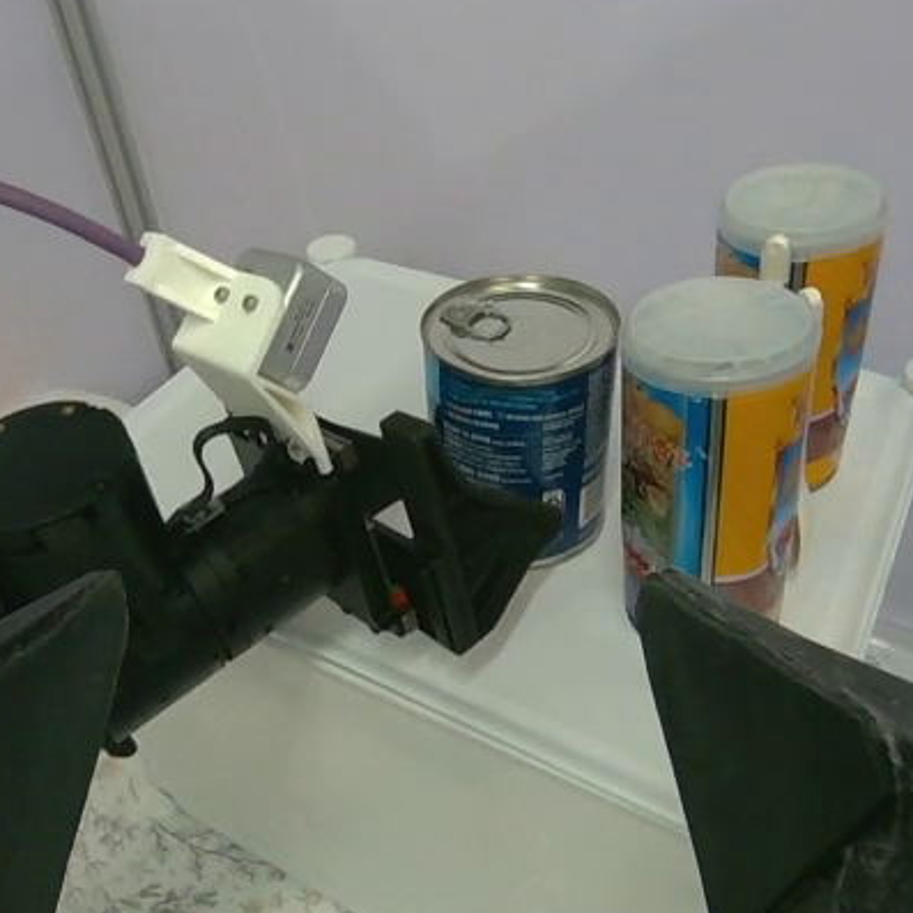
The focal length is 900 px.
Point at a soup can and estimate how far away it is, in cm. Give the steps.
Pixel: (718, 350)
Endpoints: (622, 447), (803, 447)
Span in the image = 803 − 622 = 181 px
Real span ≈ 6.2 cm
Depth = focal length × real span ÷ span in the image = 900 × 6.2 ÷ 181 = 30.8 cm
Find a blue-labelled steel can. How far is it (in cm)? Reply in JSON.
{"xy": [520, 348], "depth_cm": 37.6}
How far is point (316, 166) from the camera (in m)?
0.790
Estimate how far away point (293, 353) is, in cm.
30.7
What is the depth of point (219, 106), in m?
0.810
